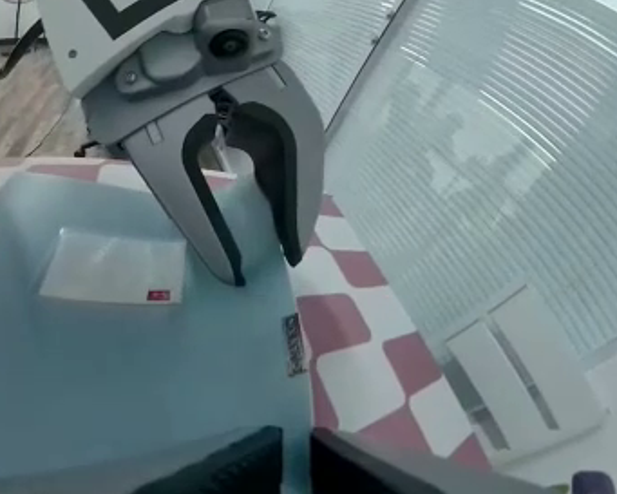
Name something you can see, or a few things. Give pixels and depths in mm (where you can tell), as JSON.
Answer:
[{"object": "small tag", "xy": [290, 344]}, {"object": "cover", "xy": [78, 357], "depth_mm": 132}, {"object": "white label", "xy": [109, 268]}]

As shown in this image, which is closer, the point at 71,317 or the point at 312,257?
the point at 71,317

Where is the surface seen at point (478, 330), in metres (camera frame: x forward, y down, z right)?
(0.557, 0.181, 0.400)

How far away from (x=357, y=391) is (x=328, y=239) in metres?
0.209

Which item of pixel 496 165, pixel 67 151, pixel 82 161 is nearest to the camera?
pixel 82 161

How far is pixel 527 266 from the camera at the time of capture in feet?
1.761

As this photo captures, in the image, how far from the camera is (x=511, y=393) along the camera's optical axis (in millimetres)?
478

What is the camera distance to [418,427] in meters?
0.214

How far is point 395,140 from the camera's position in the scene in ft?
2.803

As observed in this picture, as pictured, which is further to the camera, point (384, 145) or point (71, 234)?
point (384, 145)

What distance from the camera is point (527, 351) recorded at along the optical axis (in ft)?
1.542

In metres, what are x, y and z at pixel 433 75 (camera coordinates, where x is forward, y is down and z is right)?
(0.737, -0.525, 0.369)

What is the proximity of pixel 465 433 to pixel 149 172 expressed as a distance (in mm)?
366

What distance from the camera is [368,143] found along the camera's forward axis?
3.090 feet

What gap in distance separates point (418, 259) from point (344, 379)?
2.061ft

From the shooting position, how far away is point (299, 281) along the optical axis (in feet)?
0.937

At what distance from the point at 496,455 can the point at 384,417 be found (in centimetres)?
58.5

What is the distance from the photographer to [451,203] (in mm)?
701
